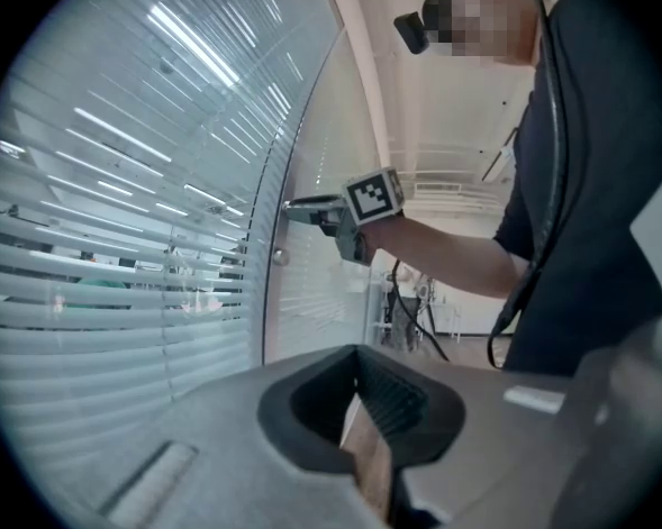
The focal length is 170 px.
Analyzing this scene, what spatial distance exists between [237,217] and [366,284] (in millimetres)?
1021

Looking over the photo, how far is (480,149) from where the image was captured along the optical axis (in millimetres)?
1778

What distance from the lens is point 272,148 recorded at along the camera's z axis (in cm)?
26.3

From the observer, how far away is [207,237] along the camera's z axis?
189 mm

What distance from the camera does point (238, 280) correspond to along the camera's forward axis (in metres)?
0.236

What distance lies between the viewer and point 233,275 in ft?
0.745

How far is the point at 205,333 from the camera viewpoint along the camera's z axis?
18.6cm

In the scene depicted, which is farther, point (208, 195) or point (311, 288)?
point (311, 288)

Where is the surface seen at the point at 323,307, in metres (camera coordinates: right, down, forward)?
(-0.024, 0.128, 0.499)

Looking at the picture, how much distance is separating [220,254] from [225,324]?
97 millimetres

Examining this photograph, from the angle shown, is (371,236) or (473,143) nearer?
(371,236)

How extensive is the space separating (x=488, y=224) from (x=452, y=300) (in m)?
1.778

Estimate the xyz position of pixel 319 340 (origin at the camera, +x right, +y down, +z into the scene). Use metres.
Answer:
(-0.035, 0.228, 0.483)

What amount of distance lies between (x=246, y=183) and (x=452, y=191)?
3339 millimetres

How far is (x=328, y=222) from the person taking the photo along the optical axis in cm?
27.6

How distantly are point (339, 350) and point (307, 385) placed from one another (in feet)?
0.114

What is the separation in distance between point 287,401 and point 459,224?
3.917 meters

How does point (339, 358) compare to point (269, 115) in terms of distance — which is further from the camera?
point (269, 115)

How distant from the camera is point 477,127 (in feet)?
4.789

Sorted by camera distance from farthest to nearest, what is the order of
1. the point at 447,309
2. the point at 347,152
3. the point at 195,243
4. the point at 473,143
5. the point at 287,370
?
the point at 447,309 → the point at 473,143 → the point at 347,152 → the point at 195,243 → the point at 287,370

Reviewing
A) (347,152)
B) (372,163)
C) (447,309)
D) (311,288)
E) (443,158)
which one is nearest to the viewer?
(311,288)

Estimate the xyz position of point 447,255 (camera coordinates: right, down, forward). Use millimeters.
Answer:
(175, -13, 222)

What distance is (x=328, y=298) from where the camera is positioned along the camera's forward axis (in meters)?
0.537
